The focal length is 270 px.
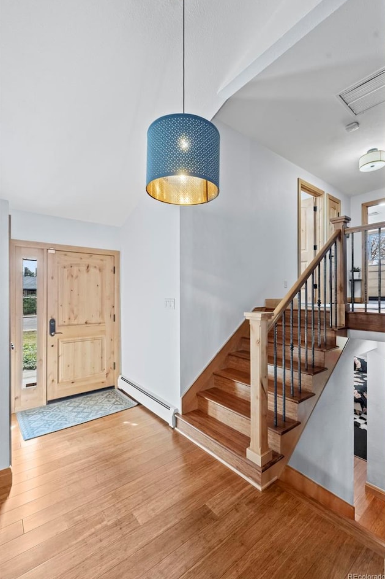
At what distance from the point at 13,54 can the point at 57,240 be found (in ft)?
6.76

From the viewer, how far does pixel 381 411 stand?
3541 millimetres

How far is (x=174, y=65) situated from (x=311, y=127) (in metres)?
2.09

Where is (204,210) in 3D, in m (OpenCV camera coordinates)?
(0.13, -0.85, 2.89)

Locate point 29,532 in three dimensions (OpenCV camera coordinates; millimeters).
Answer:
(-959, 1425, 1588)

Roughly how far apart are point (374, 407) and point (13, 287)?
487 cm

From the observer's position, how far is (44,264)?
11.3ft

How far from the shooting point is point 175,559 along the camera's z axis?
4.65 ft

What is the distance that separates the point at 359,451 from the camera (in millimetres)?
4455

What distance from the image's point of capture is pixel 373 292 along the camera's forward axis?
5.81 meters

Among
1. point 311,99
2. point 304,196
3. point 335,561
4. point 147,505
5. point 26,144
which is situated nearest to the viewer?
point 335,561

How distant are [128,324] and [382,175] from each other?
5.17 m

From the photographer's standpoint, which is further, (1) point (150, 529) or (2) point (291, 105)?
(2) point (291, 105)

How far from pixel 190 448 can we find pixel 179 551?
953 mm

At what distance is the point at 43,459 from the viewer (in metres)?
2.28

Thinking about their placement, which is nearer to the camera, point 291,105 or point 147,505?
point 147,505

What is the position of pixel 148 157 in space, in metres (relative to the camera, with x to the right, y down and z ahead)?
(-0.25, -0.74, 1.52)

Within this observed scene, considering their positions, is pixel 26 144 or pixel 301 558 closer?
pixel 301 558

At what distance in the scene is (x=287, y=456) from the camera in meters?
2.16

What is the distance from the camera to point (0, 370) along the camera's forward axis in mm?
1953

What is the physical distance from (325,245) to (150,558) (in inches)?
107

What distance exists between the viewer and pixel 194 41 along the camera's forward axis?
200cm

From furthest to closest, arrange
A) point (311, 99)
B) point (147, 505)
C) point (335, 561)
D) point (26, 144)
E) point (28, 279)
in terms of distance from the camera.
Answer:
point (28, 279)
point (311, 99)
point (26, 144)
point (147, 505)
point (335, 561)
